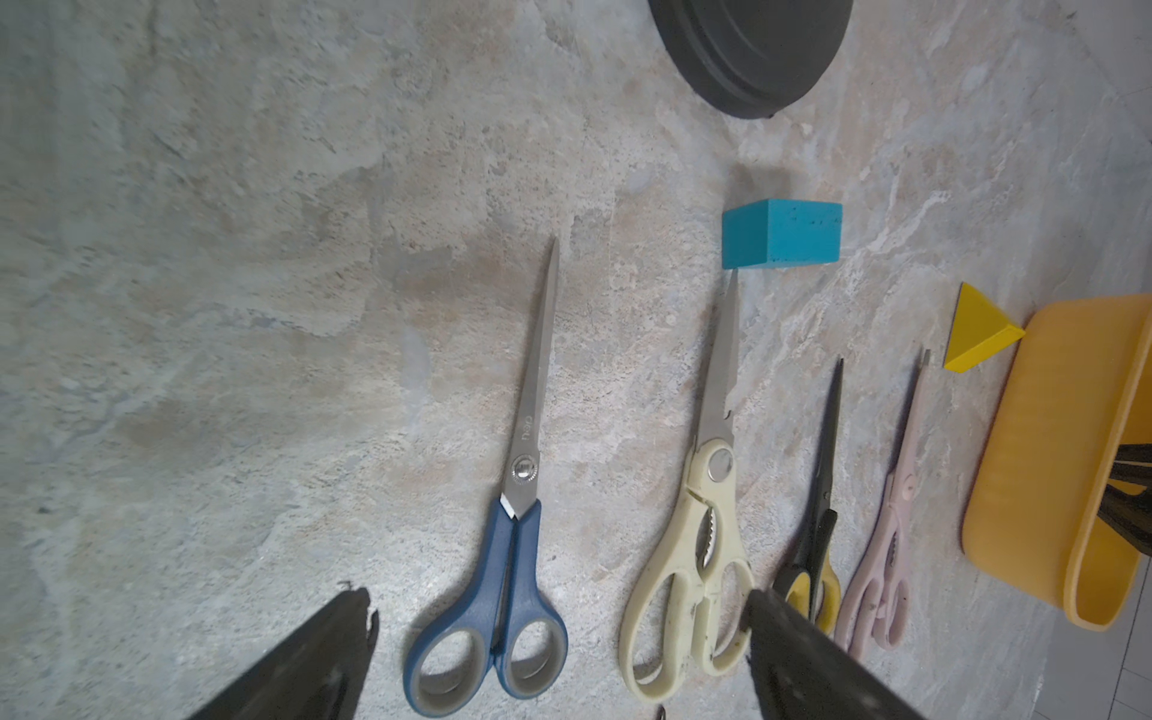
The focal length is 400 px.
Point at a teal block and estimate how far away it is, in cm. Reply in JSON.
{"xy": [777, 233], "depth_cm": 16.9}
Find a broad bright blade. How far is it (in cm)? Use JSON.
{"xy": [522, 466], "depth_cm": 15.5}
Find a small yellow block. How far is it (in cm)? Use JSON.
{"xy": [986, 331], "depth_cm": 27.6}
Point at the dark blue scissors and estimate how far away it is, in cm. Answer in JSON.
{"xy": [494, 613], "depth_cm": 15.3}
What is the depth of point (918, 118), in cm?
24.0
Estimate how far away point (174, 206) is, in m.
0.107
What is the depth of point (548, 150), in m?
0.148
